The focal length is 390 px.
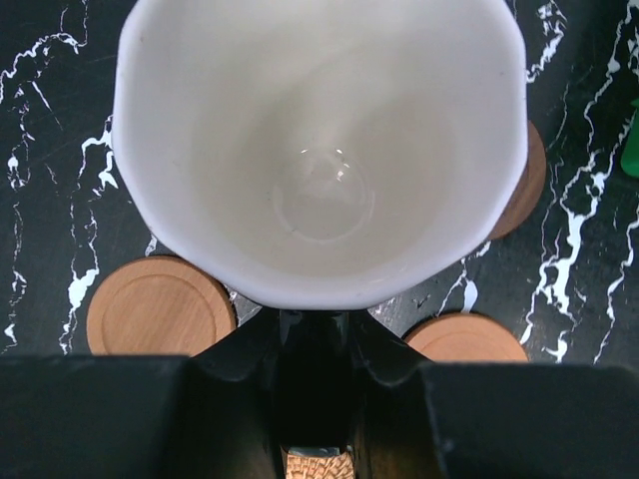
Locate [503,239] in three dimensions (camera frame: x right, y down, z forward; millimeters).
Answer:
(114, -2, 242)

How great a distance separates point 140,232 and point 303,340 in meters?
0.179

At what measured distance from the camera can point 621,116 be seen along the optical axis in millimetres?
237

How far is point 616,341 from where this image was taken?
24.8 centimetres

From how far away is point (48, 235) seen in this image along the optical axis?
23.7 cm

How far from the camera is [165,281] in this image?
0.766 feet

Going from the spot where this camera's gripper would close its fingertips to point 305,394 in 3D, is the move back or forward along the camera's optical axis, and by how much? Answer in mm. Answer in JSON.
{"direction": "back", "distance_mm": 53}

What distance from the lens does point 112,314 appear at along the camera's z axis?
0.235 metres

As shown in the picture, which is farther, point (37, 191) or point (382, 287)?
point (37, 191)

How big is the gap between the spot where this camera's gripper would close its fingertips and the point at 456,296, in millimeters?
130

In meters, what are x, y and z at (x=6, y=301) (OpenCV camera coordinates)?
(-0.196, 0.037, 0.240)

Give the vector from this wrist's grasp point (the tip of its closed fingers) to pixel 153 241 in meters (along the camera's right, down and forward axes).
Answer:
(-0.101, -0.020, 0.089)

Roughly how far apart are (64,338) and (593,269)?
33.7cm

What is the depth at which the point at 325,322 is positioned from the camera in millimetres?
97

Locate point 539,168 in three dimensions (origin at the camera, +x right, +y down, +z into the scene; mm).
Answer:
(131, -45, 231)

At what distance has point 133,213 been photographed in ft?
0.776

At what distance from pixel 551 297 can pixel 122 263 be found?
270 mm

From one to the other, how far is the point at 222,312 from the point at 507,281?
0.582ft

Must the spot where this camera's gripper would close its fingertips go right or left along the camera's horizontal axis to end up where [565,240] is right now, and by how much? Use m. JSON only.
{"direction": "right", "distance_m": 0.156}

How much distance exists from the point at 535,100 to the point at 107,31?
0.854 ft

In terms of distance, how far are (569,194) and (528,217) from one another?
2.9 centimetres

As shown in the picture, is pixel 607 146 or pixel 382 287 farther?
pixel 607 146

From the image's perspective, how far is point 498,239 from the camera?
241 millimetres

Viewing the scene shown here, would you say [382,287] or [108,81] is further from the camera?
[108,81]

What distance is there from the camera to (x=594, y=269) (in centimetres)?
24.4
